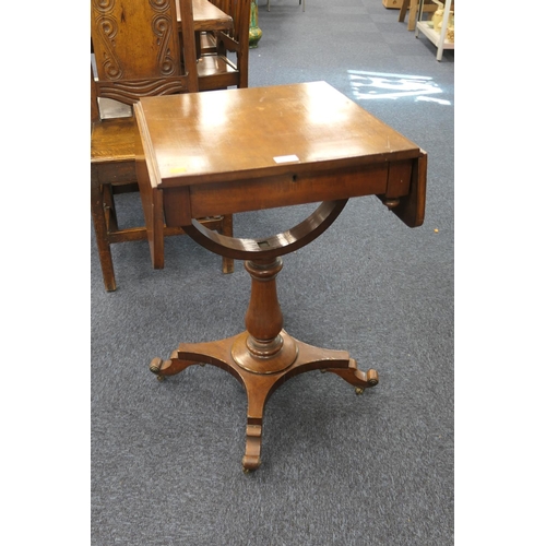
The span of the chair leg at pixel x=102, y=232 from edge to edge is 4 centimeters.
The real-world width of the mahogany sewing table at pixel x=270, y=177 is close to 63 centimeters.
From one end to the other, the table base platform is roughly 61 centimeters.
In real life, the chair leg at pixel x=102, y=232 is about 39 centimeters long.
